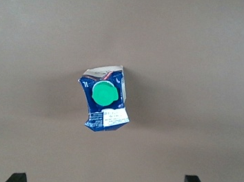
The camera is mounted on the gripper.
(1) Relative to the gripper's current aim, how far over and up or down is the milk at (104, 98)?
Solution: Left 1.6 cm, up 1.9 cm.
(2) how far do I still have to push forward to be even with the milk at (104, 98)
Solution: 19.4 cm.
